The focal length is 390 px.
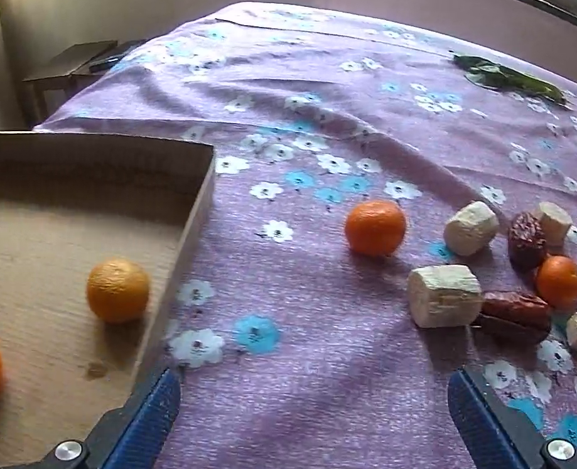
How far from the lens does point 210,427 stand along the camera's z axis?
15.3cm

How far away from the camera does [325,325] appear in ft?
0.650

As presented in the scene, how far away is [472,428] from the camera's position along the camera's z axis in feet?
0.279

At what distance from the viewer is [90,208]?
23.7cm

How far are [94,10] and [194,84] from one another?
141.3 centimetres

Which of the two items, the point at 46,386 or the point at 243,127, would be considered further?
the point at 243,127

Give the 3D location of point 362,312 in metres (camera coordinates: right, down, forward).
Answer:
(0.040, 0.042, 0.203)

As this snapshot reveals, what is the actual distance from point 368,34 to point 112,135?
490 mm

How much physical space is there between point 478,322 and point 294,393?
10.7 centimetres

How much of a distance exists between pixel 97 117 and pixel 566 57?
4.817 feet

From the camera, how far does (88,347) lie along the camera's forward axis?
6.68 inches

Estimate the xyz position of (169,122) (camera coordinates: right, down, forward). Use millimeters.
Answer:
(-103, -98, 315)

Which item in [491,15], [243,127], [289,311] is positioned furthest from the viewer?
[491,15]

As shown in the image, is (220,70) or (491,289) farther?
(220,70)

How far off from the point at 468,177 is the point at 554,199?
0.091 metres

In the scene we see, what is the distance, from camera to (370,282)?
0.710 feet

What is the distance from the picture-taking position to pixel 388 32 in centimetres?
58.9

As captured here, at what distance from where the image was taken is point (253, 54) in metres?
0.448

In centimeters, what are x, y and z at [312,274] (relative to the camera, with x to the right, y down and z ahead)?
(1.4, 2.3, 21.9)

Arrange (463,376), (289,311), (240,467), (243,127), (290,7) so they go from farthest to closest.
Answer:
(290,7), (243,127), (289,311), (240,467), (463,376)

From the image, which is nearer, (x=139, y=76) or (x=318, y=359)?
(x=318, y=359)

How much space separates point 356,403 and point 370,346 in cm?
3.1

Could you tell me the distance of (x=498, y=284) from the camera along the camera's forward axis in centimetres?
21.9
